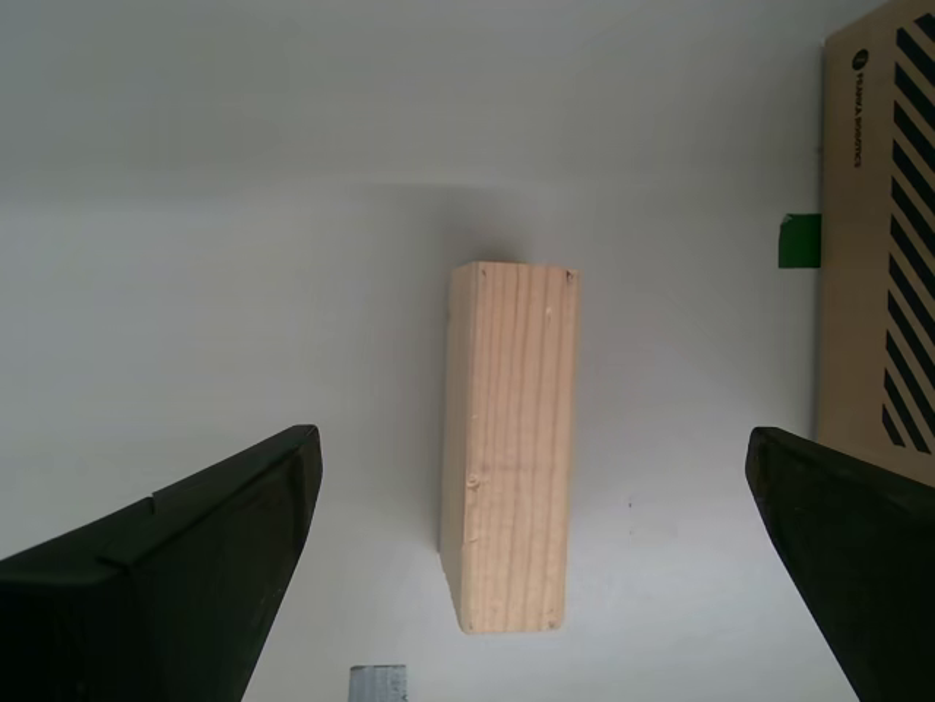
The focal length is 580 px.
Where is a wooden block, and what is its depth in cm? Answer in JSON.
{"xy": [512, 310], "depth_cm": 18.6}
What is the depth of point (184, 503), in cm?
7.2
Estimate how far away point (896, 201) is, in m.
0.227
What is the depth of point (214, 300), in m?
0.229
